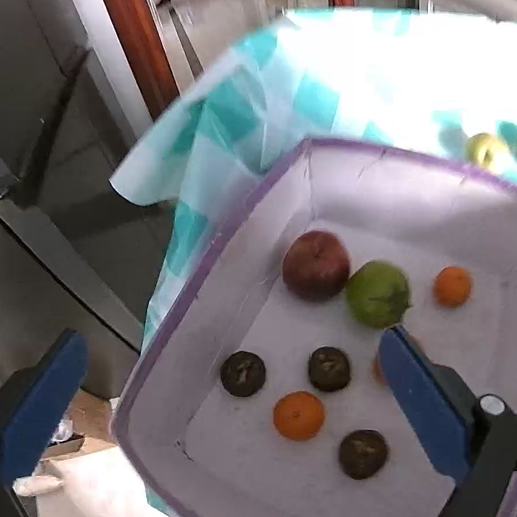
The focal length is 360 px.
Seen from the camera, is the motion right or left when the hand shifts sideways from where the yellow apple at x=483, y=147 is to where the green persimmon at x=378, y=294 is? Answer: Left
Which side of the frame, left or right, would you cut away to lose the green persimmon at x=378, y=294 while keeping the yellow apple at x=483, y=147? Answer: Left
